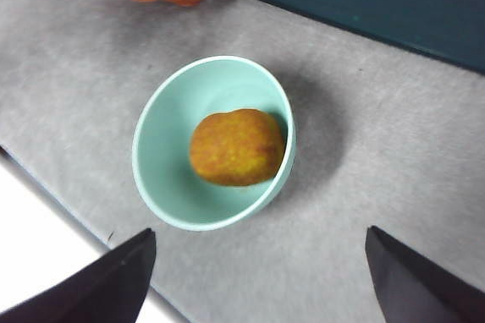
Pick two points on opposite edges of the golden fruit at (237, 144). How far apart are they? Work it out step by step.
Real span ≈ 5.3 cm
Opposite edges: (237, 110), (237, 185)
Apparent span = 185 - 110 = 75 px
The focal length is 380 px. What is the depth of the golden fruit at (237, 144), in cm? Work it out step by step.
Distance = focal length × real span / apparent span = 380 × 5.3 / 75 = 26.9 cm
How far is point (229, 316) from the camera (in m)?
0.28
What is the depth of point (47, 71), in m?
0.42
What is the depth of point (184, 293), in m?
0.29
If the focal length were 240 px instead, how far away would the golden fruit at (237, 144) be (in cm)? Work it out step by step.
Distance = focal length × real span / apparent span = 240 × 5.3 / 75 = 17.0 cm
